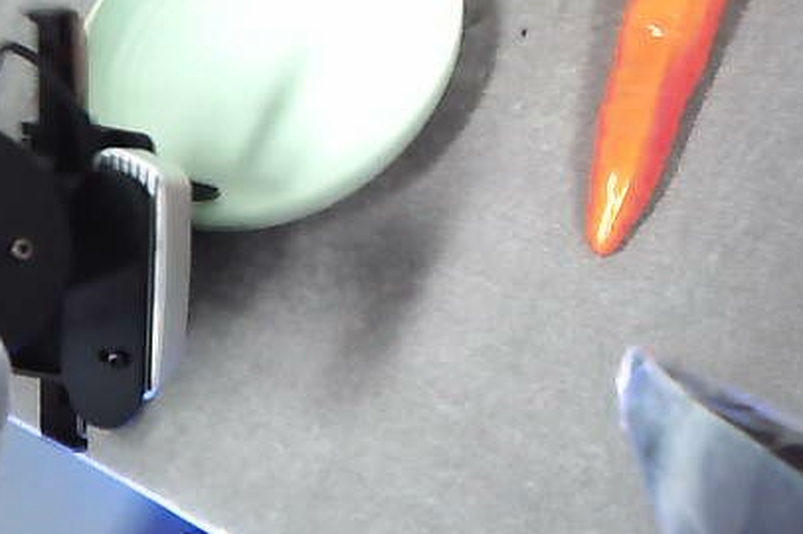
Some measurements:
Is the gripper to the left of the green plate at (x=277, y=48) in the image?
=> no
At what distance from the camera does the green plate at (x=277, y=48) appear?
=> 17.7 inches
